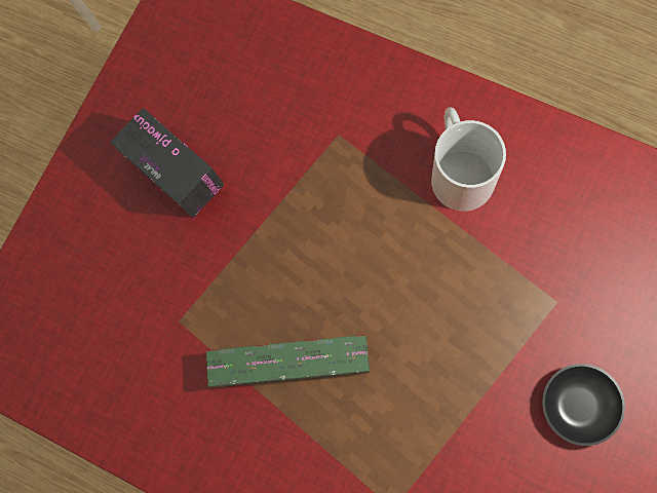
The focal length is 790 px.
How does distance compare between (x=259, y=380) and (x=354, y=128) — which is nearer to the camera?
(x=259, y=380)

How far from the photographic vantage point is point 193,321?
1.032 metres

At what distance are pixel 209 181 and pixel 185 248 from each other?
100 millimetres

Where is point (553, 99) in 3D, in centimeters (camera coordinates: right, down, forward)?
(57.2, -37.4, 200.5)

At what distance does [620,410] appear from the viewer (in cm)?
94.4

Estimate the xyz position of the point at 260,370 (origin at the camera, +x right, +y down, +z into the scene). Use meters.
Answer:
(-0.084, 0.153, 0.976)

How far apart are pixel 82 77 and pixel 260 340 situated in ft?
4.533

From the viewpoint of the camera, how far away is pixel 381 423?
0.984 m

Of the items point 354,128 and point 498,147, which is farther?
point 354,128

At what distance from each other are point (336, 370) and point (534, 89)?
1.291 meters

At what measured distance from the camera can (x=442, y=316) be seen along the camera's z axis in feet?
3.298

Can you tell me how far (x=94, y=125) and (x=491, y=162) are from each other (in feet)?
1.790

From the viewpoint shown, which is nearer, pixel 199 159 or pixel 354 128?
pixel 199 159

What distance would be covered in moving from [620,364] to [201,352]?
527 millimetres

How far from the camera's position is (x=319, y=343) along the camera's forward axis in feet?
3.202

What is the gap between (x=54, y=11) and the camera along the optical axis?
2.184 meters

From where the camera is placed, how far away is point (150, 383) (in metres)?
1.021

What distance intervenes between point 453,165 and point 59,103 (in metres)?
1.429

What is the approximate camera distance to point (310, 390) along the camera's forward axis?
1001mm

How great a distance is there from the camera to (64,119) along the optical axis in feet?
6.935

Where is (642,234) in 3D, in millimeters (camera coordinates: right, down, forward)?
(399, -15, 1005)
